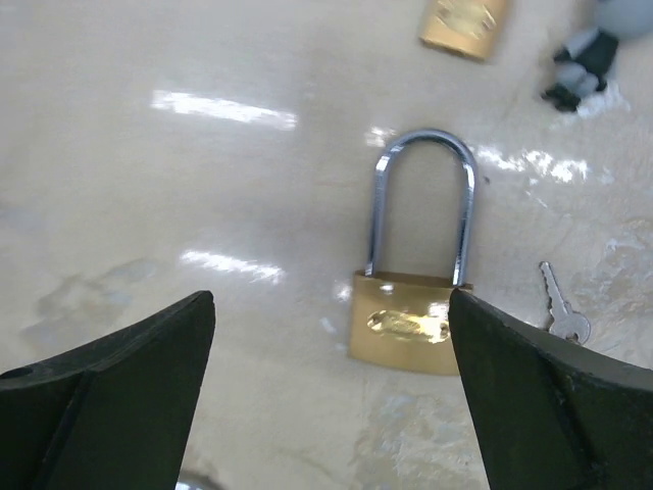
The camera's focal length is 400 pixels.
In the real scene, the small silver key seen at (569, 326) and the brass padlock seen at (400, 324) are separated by 8.2 cm, point to point.
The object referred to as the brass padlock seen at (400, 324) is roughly 11.5 cm long.
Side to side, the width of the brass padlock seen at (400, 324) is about 4.7 cm.
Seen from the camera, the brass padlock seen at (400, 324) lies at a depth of 19.3 cm.
